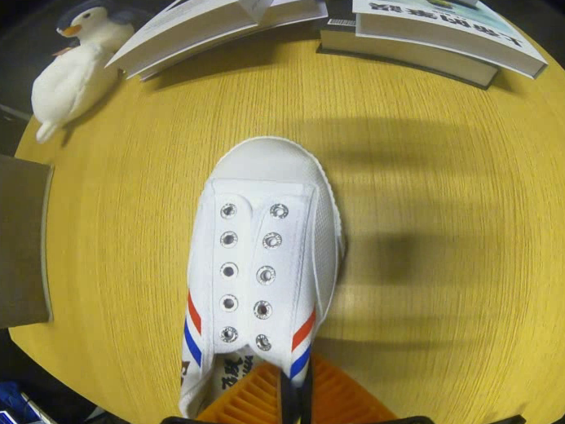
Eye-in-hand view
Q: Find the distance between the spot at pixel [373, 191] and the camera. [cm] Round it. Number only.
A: 18
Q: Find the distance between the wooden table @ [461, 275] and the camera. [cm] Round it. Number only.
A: 15
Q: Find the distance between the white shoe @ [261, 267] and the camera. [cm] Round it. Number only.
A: 12
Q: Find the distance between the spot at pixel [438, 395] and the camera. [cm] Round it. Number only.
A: 13
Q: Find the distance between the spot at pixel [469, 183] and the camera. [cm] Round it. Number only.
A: 16
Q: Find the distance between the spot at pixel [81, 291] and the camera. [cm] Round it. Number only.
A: 25
